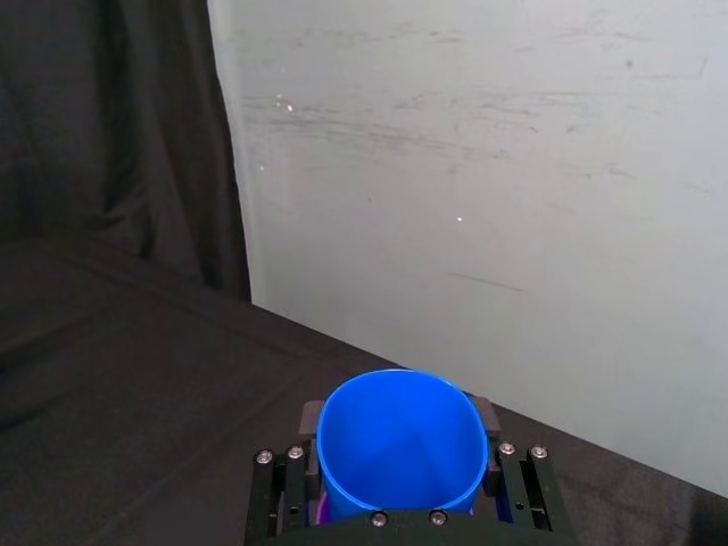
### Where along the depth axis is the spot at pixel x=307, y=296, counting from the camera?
Roughly 89.7cm from the viewpoint.

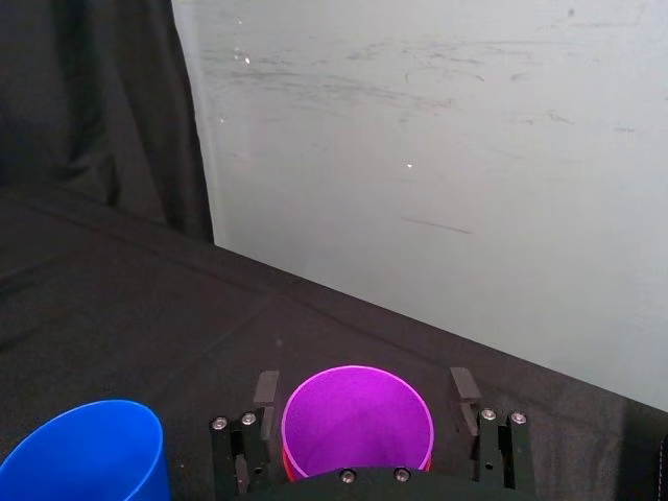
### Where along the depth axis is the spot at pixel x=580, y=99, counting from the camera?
Roughly 47.9cm from the viewpoint.

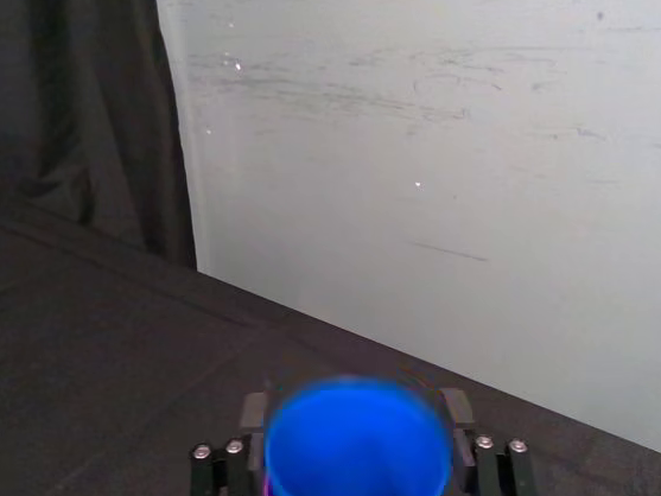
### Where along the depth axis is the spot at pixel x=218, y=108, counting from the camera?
Roughly 79.2cm from the viewpoint.

